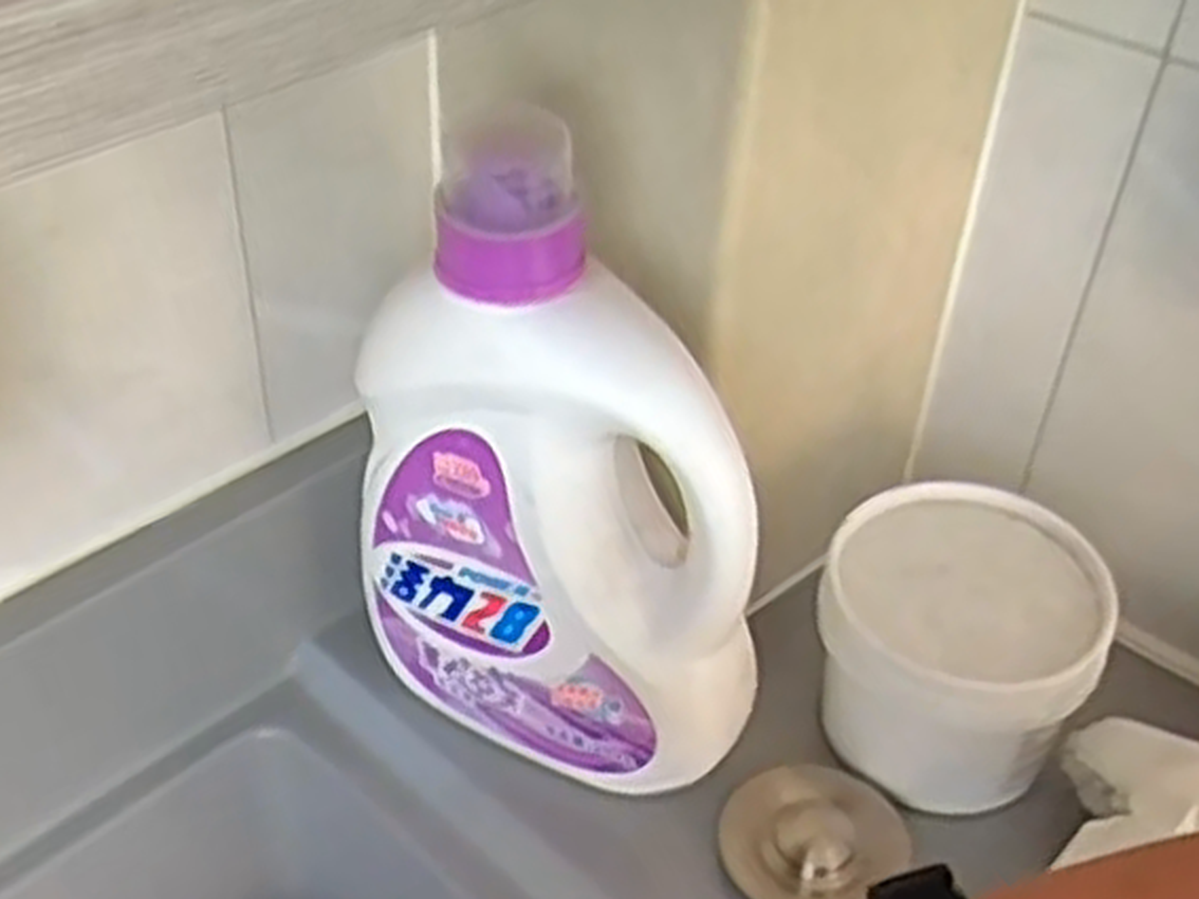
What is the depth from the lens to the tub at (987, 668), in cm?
63.1
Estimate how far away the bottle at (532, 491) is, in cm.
57.8
